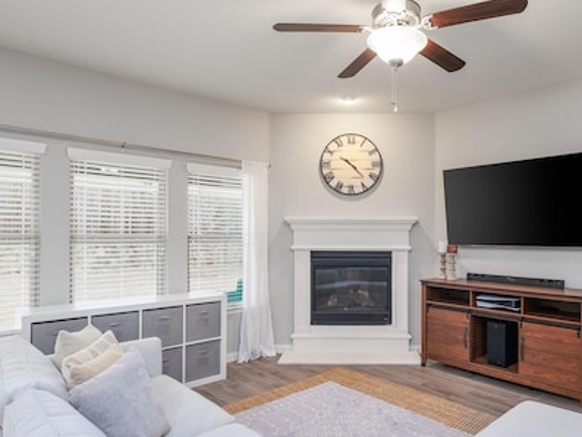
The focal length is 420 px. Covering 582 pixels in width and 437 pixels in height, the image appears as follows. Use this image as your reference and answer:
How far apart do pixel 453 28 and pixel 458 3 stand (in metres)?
0.25

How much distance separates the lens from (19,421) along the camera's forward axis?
132 cm

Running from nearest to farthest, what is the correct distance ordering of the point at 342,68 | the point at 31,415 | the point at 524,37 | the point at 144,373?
the point at 31,415
the point at 144,373
the point at 524,37
the point at 342,68

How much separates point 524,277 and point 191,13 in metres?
3.52

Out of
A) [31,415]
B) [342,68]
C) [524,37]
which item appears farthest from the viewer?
[342,68]

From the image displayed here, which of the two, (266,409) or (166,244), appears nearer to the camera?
(266,409)

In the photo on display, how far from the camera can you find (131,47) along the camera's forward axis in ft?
11.3

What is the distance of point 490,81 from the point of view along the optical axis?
364 cm

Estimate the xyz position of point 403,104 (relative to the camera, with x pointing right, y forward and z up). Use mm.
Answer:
(1218, 4427, 1202)

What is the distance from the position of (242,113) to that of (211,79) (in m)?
0.84

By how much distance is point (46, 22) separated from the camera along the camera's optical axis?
3119 mm

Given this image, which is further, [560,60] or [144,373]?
[560,60]

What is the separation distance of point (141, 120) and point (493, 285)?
140 inches

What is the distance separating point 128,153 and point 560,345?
4.08 m

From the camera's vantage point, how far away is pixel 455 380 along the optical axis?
362 centimetres

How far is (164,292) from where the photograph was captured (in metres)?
4.32

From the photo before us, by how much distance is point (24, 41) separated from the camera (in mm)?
3444

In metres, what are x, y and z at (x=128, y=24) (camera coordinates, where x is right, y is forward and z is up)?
(-1.04, 3.07, 1.28)

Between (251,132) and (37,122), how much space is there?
194 cm

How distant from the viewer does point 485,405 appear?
3064 mm

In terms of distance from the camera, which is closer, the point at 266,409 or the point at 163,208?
the point at 266,409

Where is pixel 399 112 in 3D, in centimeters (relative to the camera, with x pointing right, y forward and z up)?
(124, 471, 119)

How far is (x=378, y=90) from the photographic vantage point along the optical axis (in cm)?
402
